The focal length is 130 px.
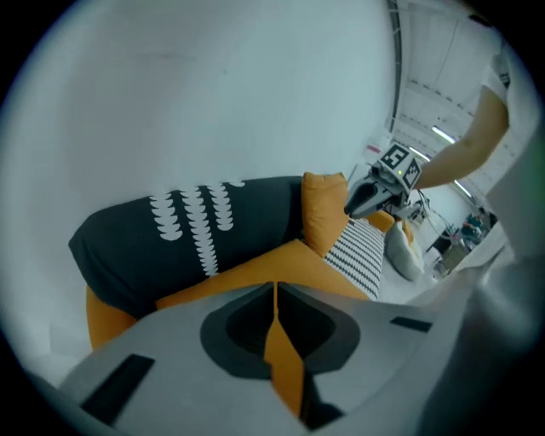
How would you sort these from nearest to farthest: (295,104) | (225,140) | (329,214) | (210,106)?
(210,106), (225,140), (295,104), (329,214)

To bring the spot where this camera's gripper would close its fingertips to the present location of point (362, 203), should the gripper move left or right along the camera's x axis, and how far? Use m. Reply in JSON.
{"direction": "right", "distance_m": 0.191}

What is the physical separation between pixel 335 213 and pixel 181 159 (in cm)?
65.1

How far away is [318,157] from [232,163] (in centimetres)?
53.0

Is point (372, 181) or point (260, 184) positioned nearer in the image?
point (372, 181)

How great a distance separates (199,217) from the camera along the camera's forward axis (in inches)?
11.38

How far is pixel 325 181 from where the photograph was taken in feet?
1.775

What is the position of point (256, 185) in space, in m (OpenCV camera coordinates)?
(-0.056, -0.113, 0.423)

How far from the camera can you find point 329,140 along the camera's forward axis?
64.9cm

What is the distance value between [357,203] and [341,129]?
2.338 feet

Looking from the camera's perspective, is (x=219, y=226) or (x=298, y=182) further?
(x=298, y=182)

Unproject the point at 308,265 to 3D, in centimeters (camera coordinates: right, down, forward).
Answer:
(11.9, 15.7, 41.1)

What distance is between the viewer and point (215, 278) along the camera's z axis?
0.318 m

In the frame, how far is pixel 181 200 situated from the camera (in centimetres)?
25.8

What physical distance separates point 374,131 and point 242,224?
1949mm

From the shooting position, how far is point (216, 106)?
22.5 centimetres

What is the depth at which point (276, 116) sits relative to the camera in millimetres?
348

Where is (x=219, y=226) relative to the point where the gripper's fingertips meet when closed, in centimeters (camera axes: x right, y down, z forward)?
(-15.6, -3.3, 22.6)

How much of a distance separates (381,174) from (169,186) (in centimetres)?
49.0

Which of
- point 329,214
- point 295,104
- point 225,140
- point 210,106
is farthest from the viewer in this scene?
point 329,214

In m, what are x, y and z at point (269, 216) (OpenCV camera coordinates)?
(-0.014, -0.007, 0.477)

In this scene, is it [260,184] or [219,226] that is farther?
[260,184]

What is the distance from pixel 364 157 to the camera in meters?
1.365

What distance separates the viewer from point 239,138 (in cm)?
31.7

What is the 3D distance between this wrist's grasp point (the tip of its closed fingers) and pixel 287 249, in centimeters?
36.5

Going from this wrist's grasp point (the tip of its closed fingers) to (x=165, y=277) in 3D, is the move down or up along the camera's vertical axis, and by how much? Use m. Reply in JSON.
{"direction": "down", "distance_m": 0.090}

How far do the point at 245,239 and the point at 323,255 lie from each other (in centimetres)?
36.5
